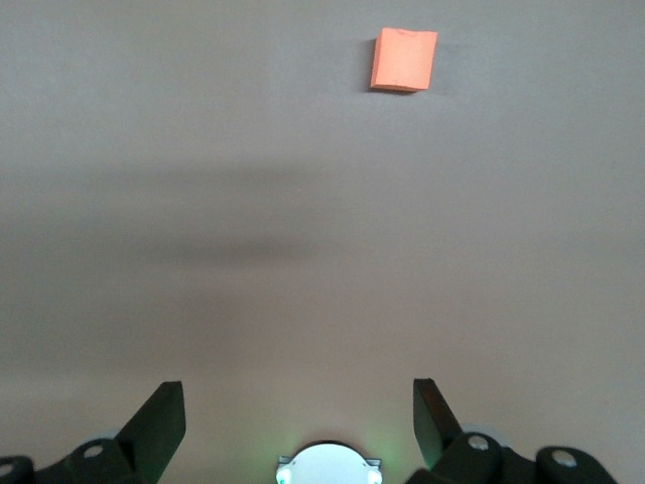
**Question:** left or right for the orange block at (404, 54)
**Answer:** right

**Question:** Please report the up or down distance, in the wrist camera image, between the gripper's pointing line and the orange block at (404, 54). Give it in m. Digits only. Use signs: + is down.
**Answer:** -0.242

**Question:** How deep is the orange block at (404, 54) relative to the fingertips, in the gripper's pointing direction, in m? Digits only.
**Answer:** 0.311

